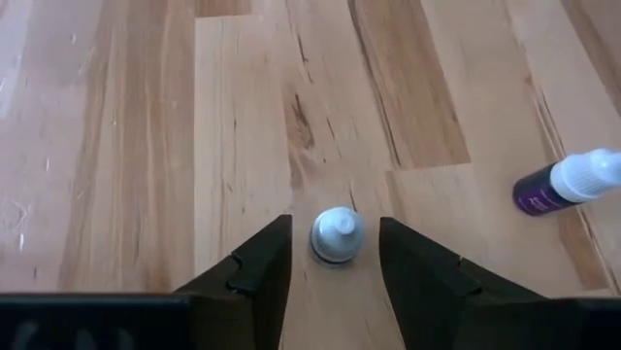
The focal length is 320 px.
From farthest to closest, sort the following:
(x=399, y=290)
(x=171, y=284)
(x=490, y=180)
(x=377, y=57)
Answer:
1. (x=377, y=57)
2. (x=490, y=180)
3. (x=171, y=284)
4. (x=399, y=290)

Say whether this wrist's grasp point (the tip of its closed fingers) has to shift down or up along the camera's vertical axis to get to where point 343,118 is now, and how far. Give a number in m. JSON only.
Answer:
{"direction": "up", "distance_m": 0.049}

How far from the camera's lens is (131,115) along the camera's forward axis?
0.504ft

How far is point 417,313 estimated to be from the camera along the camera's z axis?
0.078m

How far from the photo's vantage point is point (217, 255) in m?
0.134

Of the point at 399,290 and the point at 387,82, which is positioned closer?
the point at 399,290

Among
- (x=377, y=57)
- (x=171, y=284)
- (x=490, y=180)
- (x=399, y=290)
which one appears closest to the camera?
(x=399, y=290)

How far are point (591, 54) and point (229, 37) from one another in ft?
0.677

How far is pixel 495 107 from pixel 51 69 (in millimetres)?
231

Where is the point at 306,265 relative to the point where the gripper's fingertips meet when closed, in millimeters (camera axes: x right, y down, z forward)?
(-13, 18, 24)

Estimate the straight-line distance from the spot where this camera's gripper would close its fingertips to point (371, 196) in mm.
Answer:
41

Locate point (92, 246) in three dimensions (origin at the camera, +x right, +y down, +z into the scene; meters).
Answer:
(-0.094, 0.029, 0.132)

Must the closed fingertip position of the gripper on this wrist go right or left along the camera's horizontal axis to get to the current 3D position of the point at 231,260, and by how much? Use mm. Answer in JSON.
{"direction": "left", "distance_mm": 29}

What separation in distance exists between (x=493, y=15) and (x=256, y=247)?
19.9 centimetres

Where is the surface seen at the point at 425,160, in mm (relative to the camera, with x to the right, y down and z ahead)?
(55, -8, 152)

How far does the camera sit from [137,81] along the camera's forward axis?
0.160 meters

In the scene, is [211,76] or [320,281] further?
[211,76]

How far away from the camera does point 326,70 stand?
16.7cm

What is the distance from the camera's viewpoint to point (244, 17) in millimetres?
177

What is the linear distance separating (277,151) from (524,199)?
4.56 inches

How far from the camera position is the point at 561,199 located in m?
0.125

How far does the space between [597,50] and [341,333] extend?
0.212 m

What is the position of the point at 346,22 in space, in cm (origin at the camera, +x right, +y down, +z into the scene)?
(1.9, -8.8, 17.9)

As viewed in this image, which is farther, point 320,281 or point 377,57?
point 377,57

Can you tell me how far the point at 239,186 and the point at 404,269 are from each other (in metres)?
0.086

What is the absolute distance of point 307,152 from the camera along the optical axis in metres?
0.151

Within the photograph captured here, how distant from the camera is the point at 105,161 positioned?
0.145 m
